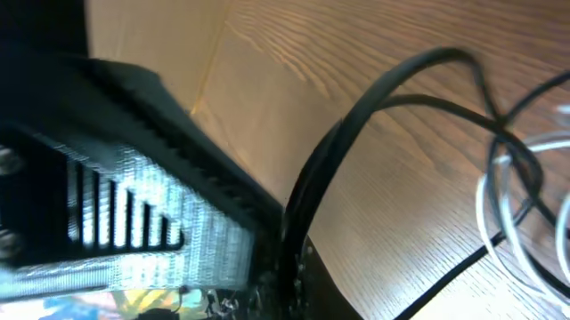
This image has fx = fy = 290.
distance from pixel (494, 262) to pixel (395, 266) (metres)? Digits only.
0.079
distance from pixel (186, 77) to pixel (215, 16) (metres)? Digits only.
0.177
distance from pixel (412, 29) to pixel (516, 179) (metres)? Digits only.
0.161
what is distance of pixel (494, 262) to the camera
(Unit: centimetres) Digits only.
19.5
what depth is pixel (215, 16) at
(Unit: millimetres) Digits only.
729
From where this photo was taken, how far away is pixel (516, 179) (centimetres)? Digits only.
19.1
